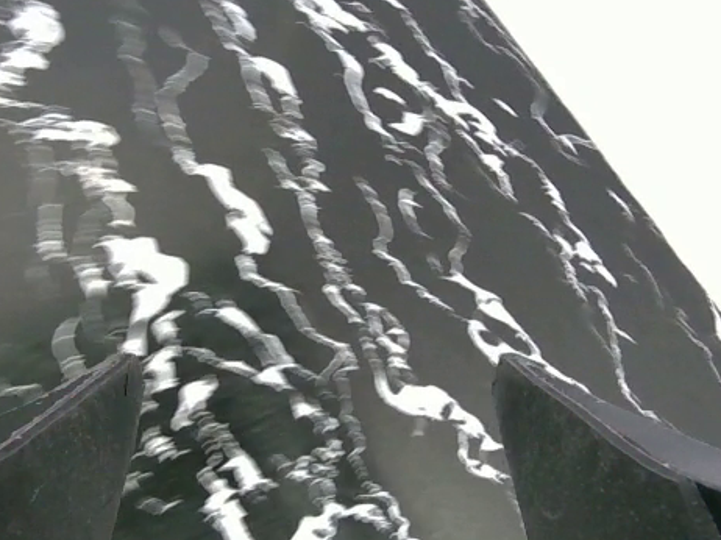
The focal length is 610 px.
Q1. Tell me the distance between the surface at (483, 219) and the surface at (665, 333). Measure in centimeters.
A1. 11.4cm

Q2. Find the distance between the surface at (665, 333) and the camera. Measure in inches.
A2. 13.1in

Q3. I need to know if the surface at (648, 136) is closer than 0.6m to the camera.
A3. yes

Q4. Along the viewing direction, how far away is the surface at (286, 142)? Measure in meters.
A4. 0.319m

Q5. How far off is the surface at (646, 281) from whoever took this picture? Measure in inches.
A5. 13.4in

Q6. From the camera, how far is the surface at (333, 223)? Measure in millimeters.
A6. 308mm

